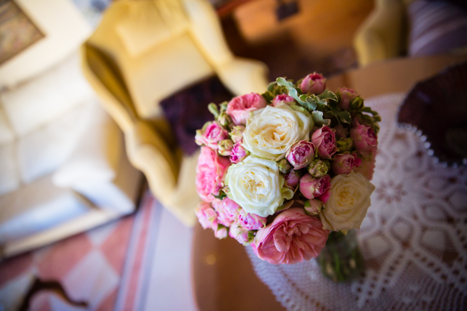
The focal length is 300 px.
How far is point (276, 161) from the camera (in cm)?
34.8
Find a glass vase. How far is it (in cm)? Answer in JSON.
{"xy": [341, 257], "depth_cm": 45.4}
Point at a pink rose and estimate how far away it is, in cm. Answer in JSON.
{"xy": [290, 238], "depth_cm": 34.9}
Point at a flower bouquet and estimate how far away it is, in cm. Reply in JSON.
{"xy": [290, 172], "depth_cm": 35.2}
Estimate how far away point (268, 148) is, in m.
0.342
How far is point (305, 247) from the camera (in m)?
0.356
